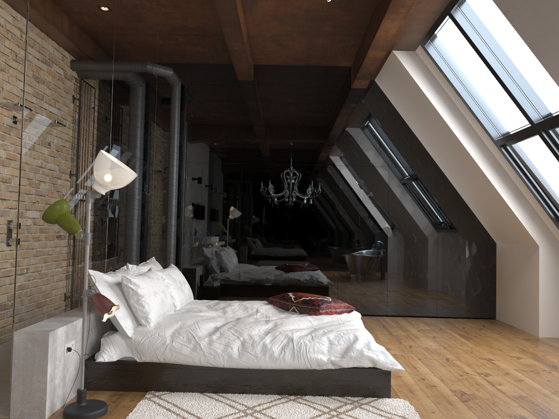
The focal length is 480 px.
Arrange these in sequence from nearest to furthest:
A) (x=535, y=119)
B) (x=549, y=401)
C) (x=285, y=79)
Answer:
1. (x=549, y=401)
2. (x=535, y=119)
3. (x=285, y=79)

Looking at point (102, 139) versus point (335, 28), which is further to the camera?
point (335, 28)

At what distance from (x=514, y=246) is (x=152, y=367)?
15.3ft

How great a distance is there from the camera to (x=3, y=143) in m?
4.45

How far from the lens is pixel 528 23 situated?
10.9 feet

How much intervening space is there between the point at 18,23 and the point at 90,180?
6.65 feet

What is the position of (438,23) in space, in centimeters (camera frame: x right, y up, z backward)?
(154, 180, -469)

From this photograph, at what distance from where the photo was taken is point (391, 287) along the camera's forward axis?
21.2 feet

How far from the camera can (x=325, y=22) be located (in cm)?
521

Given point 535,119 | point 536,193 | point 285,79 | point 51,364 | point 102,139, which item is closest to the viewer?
point 51,364

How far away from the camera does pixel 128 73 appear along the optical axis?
15.4 ft

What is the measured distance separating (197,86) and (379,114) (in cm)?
250

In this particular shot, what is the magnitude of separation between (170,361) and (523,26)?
11.0 ft

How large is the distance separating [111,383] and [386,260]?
4140 millimetres

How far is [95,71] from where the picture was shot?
153 inches

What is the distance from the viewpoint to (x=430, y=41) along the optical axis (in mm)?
5192

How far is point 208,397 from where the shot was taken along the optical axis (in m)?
3.17

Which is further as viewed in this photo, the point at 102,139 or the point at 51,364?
the point at 102,139

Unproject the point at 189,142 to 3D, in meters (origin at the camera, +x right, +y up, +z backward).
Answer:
(-1.23, 0.92, -6.58)

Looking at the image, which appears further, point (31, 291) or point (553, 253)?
point (553, 253)

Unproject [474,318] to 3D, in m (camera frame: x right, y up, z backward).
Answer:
(2.59, -1.45, -6.43)

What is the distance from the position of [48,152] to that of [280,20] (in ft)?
9.96

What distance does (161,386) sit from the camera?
3271 millimetres
